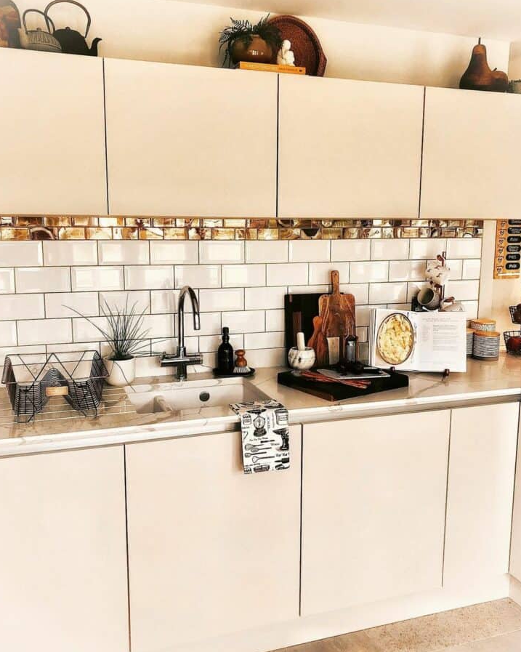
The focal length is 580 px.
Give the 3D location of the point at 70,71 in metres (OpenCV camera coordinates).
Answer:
(-0.65, -0.87, 1.97)

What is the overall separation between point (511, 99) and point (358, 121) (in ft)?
2.55

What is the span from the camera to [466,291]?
2997mm

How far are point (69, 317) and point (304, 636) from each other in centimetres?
157

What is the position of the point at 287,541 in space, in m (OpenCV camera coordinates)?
(0.10, 0.78, 2.12)

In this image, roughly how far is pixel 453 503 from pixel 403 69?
6.35 feet

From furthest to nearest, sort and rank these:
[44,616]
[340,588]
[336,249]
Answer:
[336,249], [340,588], [44,616]

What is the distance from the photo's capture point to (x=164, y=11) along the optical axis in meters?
2.31

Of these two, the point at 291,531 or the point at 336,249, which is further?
the point at 336,249

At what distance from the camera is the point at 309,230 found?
8.74 ft

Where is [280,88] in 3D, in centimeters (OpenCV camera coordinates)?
(8, -91, 222)

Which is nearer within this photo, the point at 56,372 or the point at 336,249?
the point at 56,372

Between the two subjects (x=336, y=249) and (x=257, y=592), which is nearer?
(x=257, y=592)

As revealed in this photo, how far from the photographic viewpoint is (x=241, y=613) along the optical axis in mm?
2092

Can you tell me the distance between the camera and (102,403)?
83.3 inches

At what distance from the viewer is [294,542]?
2130 millimetres

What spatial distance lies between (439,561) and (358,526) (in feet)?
1.38

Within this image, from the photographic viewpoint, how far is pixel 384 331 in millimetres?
2579

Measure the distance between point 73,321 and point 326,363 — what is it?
3.70 ft

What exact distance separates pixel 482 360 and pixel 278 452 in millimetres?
1327

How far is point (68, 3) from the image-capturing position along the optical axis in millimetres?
2170

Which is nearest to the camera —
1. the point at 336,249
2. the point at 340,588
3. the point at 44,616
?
the point at 44,616

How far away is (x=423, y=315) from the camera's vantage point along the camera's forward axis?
8.60 feet
